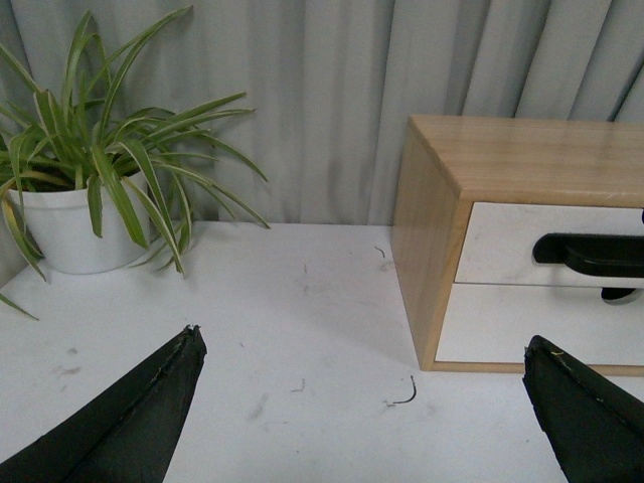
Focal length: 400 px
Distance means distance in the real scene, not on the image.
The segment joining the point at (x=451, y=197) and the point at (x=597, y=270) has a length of thirteen centimetres.
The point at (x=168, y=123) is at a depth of fifty-eight centimetres.
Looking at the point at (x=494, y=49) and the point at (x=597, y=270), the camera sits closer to the point at (x=597, y=270).
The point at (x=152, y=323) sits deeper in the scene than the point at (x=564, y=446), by forty centimetres.
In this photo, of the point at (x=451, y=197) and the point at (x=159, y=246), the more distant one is the point at (x=159, y=246).
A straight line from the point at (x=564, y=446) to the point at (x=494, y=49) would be fifty-seven centimetres long.
